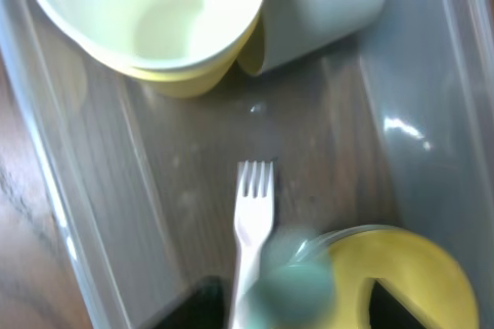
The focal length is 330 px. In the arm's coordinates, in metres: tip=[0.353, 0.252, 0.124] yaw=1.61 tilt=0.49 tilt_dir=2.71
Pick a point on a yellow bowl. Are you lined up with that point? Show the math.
Yellow bowl: at (389, 254)
Spot straight below the gripper: (245, 235)
Gap right in the picture: about 0.074 m
Gap up in the picture: about -0.005 m
Picture right, in the arm's axes = (cos(yaw), sin(yaw)) = (cos(1.61), sin(1.61)) = (-0.039, 0.999)
Picture up, in the arm's axes = (-sin(yaw), cos(yaw)) = (-0.999, -0.039)
Move = gap right * picture right + gap up * picture up = 0.074 * (-0.039, 0.999) + (-0.005) * (-0.999, -0.039) = (0.002, 0.074) m
Target = tip + move = (0.353, 0.252) + (0.002, 0.074) = (0.355, 0.326) m
Length of the move = sqrt(0.002^2 + 0.074^2) = 0.074 m
Lined up (within 0.02 m)? 0.074 >= 0.02, so no
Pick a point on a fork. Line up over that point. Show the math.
Fork: at (255, 197)
Spot straight below the gripper: (245, 235)
Gap right in the picture: about 0.006 m
Gap up in the picture: about 0.025 m
Picture right, in the arm's axes = (cos(yaw), sin(yaw)) = (cos(1.61), sin(1.61)) = (-0.039, 0.999)
Picture up, in the arm's axes = (-sin(yaw), cos(yaw)) = (-0.999, -0.039)
Move = gap right * picture right + gap up * picture up = 0.006 * (-0.039, 0.999) + 0.025 * (-0.999, -0.039) = (-0.025, 0.005) m
Target = tip + move = (0.353, 0.252) + (-0.025, 0.005) = (0.328, 0.257) m
Length of the move = sqrt((-0.025)^2 + 0.005^2) = 0.025 m
Lined up before moving (within 0.02 m)? 0.025 >= 0.02, so no
